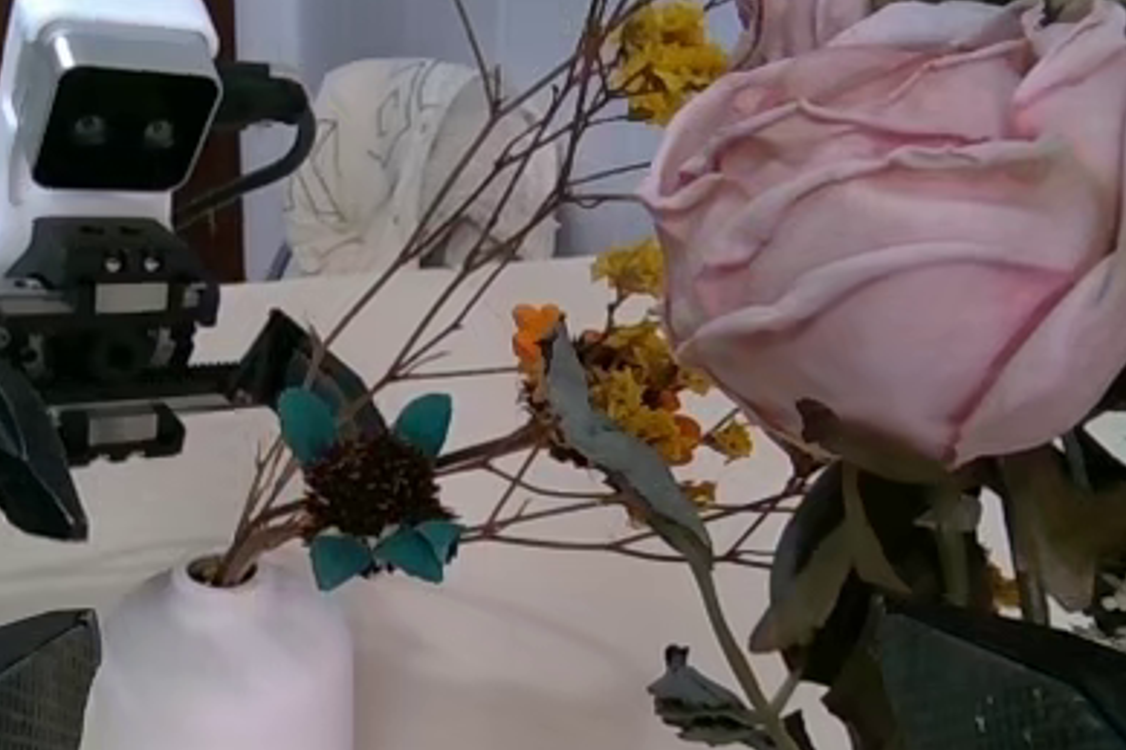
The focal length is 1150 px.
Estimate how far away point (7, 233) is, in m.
0.298
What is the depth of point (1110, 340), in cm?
9.2
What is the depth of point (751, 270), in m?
0.101
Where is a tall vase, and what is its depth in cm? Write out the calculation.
Location: (224, 679)
Edge pixels: (105, 736), (351, 736)
Size in pixels = 351 - 105 = 246 px
Actual size ~ 7.1 cm
Distance from the camera = focal length * actual size / size in pixels = 1150 * 7.1 / 246 = 33.2 cm
